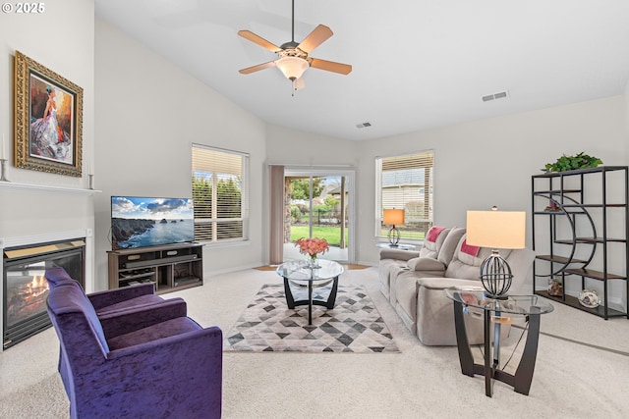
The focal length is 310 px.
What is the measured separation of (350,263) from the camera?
6.45 meters

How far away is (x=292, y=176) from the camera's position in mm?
6531

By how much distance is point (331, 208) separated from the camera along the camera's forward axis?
6.54 m

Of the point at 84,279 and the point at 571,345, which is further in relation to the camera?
the point at 84,279

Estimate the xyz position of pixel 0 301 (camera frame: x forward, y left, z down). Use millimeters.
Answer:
(2502, 2552, 751)

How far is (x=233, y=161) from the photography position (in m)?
5.77

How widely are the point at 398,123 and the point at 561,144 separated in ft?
7.50

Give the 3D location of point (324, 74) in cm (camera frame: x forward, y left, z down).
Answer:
(396, -13, -175)

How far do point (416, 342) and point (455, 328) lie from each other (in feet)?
1.52

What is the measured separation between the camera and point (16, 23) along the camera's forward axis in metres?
2.63

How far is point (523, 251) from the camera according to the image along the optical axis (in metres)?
2.70

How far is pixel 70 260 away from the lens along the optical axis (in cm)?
326

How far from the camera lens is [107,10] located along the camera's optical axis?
145 inches

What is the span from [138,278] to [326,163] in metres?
3.96

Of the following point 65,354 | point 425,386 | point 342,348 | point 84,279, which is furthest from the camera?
point 84,279

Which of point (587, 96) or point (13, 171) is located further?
point (587, 96)

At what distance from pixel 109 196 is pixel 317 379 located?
3606mm

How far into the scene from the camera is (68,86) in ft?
10.3

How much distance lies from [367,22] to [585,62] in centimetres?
230

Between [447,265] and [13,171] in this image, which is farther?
[447,265]

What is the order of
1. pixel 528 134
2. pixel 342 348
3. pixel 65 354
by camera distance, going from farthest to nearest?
1. pixel 528 134
2. pixel 342 348
3. pixel 65 354

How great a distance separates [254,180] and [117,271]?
2.90 metres

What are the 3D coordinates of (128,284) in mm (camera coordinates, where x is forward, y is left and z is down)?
(3996, 2418, 970)
